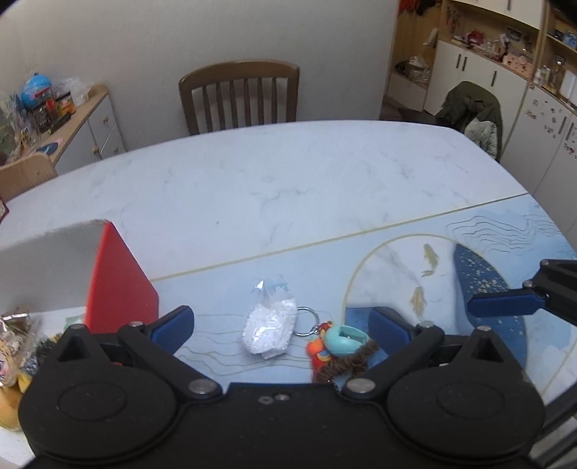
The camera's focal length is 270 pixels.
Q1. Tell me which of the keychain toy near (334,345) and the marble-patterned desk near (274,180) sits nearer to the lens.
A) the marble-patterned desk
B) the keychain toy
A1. B

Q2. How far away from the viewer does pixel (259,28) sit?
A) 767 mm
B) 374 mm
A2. A

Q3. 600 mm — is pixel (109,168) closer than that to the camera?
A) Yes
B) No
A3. A

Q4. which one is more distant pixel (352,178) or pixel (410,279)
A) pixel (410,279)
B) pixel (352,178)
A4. B

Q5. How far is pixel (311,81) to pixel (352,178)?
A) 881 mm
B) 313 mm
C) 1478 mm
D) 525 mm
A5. A

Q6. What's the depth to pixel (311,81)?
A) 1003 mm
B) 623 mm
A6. A

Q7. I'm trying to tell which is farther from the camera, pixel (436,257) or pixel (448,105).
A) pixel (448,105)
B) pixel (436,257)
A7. A

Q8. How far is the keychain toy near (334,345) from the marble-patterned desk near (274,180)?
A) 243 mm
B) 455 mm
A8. A

